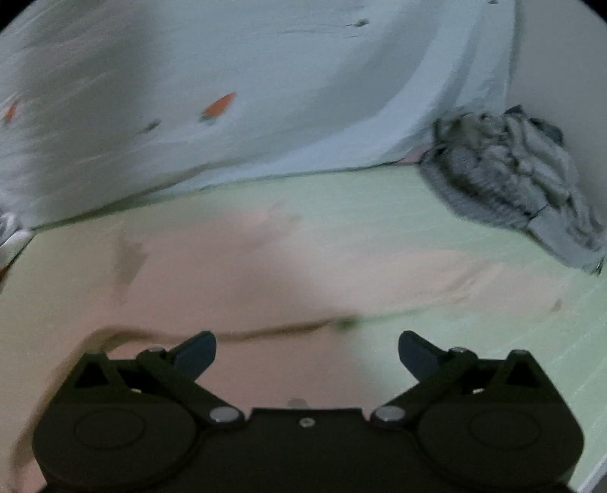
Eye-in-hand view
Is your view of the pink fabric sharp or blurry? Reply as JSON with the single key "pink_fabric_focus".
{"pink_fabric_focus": "blurry"}
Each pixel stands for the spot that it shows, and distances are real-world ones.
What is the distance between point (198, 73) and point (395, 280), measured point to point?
17.0 in
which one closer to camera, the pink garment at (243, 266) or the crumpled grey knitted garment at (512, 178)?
the pink garment
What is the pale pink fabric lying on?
The pale pink fabric is lying on a pale green surface.
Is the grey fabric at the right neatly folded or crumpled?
The grey fabric is crumpled in a heap.
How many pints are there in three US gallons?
There are 24 US pints in three US gallons.
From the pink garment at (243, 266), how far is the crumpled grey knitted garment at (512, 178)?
20.1 in
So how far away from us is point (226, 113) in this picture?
16.9 in
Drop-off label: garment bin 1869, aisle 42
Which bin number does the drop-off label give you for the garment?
Bin 1869
